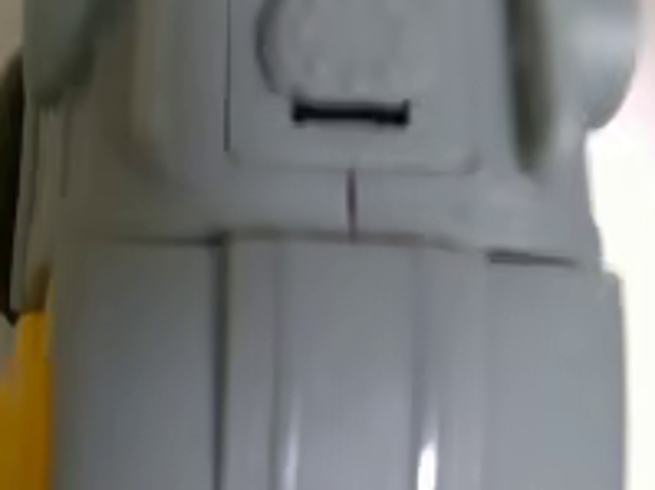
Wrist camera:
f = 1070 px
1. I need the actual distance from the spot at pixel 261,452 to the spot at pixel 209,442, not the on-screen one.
about 0.003 m
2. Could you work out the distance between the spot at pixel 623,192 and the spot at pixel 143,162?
about 0.101 m
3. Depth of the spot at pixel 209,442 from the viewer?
about 0.066 m
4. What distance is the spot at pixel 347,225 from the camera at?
about 0.070 m
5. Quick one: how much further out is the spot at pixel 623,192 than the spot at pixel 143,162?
about 0.086 m
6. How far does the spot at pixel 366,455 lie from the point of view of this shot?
about 0.067 m
